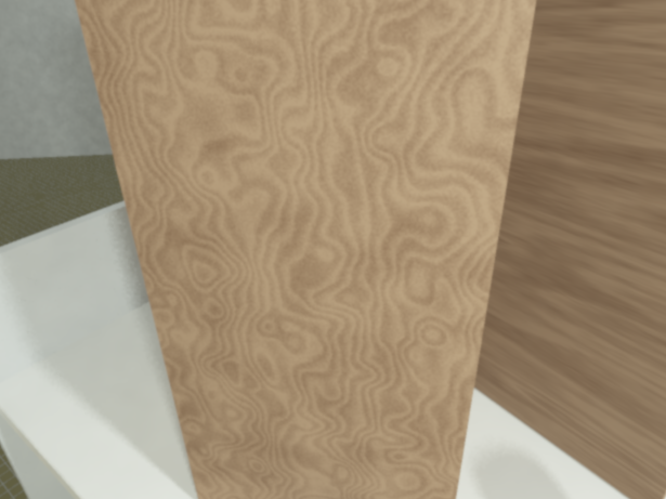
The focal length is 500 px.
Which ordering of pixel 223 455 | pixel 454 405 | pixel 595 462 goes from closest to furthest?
pixel 454 405 < pixel 223 455 < pixel 595 462

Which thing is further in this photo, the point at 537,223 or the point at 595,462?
the point at 595,462

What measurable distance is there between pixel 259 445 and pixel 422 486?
0.499 ft

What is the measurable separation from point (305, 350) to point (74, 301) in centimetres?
53.7

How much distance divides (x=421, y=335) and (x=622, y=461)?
13.61 inches

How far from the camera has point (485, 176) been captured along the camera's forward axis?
11.28 inches

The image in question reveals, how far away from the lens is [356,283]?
34.6 cm

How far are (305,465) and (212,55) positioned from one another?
361 millimetres

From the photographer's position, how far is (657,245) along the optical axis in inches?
17.07

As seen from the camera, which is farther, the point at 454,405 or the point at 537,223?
the point at 537,223

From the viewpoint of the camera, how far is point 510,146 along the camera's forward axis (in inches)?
10.82

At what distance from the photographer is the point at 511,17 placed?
0.803 feet

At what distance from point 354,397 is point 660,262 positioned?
29.1 centimetres

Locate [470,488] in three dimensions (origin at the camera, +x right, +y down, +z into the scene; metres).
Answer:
(0.153, 0.267, 0.557)

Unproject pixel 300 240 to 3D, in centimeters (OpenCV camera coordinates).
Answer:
(-2.2, -0.6, 34.1)

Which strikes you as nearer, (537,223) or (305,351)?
(305,351)

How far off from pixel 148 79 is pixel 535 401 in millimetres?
548

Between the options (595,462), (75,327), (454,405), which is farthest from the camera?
(75,327)

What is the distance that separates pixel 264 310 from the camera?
381 millimetres

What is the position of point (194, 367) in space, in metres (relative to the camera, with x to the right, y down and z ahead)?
(-0.122, 0.104, 0.436)

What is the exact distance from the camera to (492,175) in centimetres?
28.5

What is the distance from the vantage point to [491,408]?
0.656 metres

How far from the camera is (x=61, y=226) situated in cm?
73.0
